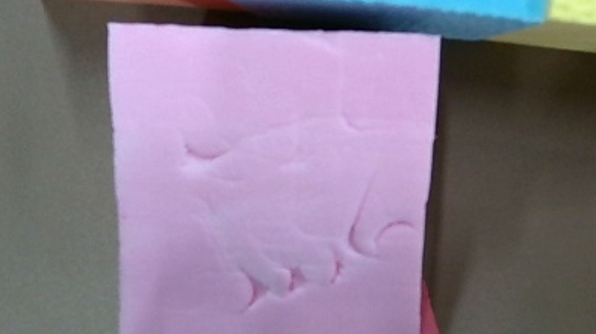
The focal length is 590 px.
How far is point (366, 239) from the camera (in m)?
0.10
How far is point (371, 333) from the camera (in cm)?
10.9
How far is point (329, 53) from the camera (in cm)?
9.7
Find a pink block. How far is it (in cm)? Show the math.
Location: (274, 148)
Edges: (117, 185), (425, 197)
Size in the image = sqrt((425 - 117)^2 + (197 - 185)^2) = 308 px
Actual size ≈ 5.4 cm
Distance from the camera = focal length * actual size / size in the image = 590 * 5.4 / 308 = 10.3 cm
